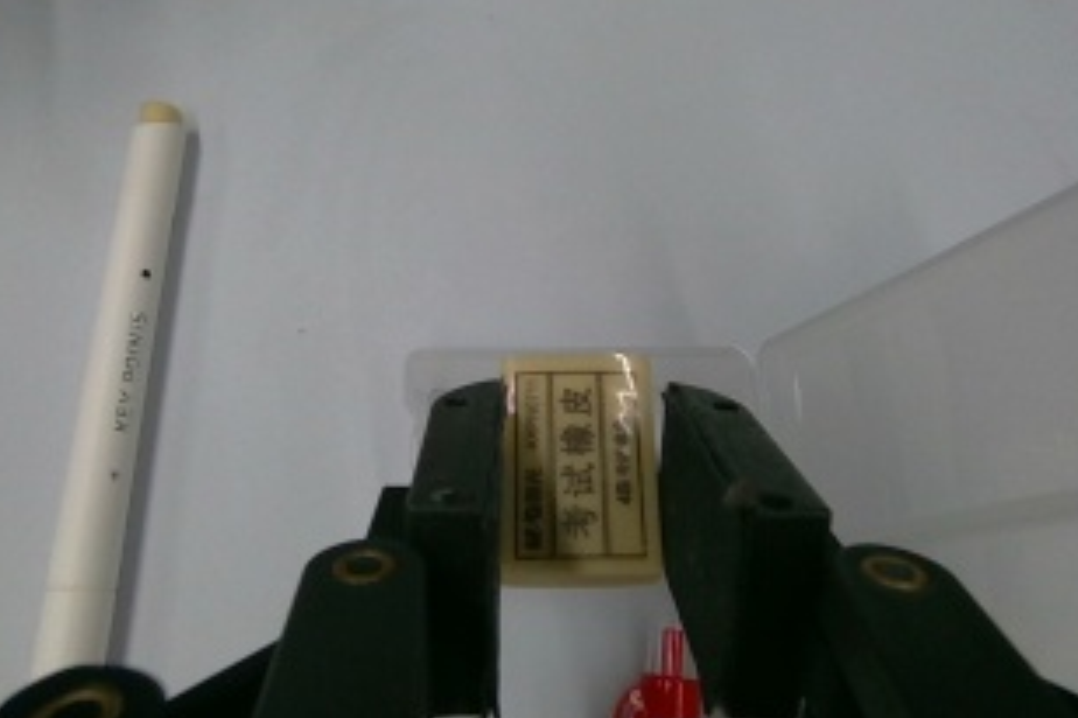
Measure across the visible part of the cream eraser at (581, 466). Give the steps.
Physical size ~ 2.7 cm
Edges: (581, 355), (581, 583)
Size in the image = 583 - 355 = 228 px
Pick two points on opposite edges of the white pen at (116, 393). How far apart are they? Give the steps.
Physical size ~ 1.2 cm
Edges: (86, 388), (144, 398)
Size in the image = sqrt((144 - 86)**2 + (398 - 388)**2) = 59 px
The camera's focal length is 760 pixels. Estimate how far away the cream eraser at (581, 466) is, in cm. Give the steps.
Depth = focal length * physical size / size in the image = 760 * 2.7 / 228 = 9.0 cm
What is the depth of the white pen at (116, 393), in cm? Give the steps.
Depth = focal length * physical size / size in the image = 760 * 1.2 / 59 = 15.5 cm
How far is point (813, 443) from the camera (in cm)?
17.1
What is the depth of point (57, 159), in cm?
20.0
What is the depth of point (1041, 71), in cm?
20.5
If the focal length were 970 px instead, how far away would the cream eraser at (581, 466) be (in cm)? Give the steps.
Depth = focal length * physical size / size in the image = 970 * 2.7 / 228 = 11.5 cm
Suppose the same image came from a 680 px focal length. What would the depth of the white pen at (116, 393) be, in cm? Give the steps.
Depth = focal length * physical size / size in the image = 680 * 1.2 / 59 = 13.8 cm
